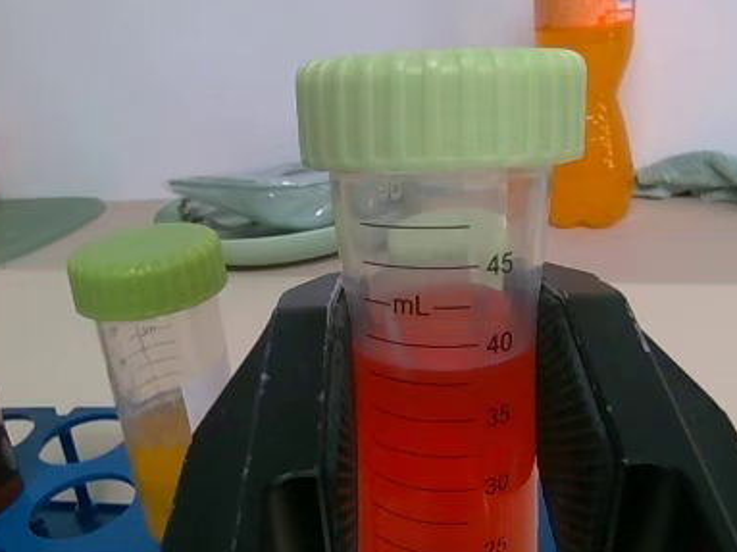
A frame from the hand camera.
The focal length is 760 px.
[request] Along the viewing direction, how far away is the red tube at pixel 439,406? Answer in inches. Round it. Reply in plain English.
[reply] The distance between the lens and the red tube at pixel 439,406 is 4 inches.
[request] Let me know the depth of the spot at 60,241. Answer in inches. Round it. Reply in plain English.
[reply] The estimated depth of the spot at 60,241 from the camera is 25 inches.
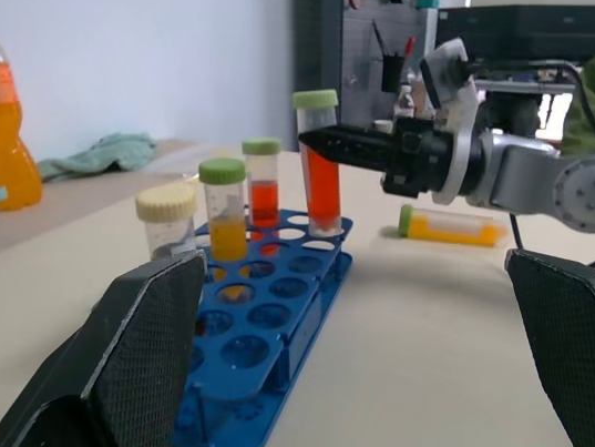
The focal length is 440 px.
[request] Along the viewing direction, how far away is the loose yellow tube at pixel 449,225? Answer in inches. Round it. Reply in plain English.
[reply] The distance between the lens and the loose yellow tube at pixel 449,225 is 18 inches.
[request] Let me know the depth of the spot at 176,160. Answer in inches. Round it. Reply in plain English.
[reply] The estimated depth of the spot at 176,160 from the camera is 30 inches.
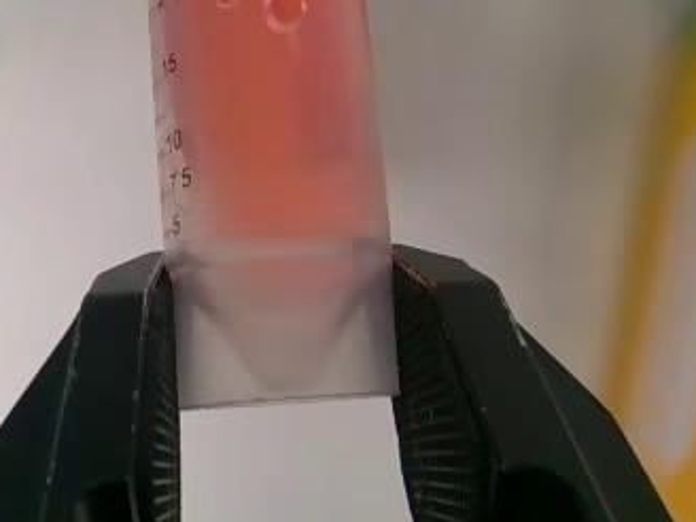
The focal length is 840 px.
[request] Along the viewing direction, how far away is the red test tube at pixel 264,47? Answer in inches. Round it. Reply in plain English.
[reply] The distance between the lens and the red test tube at pixel 264,47 is 4 inches.
[request] Let me know the depth of the spot at 315,393. Answer in inches. Round it. Reply in plain English.
[reply] The estimated depth of the spot at 315,393 from the camera is 4 inches.
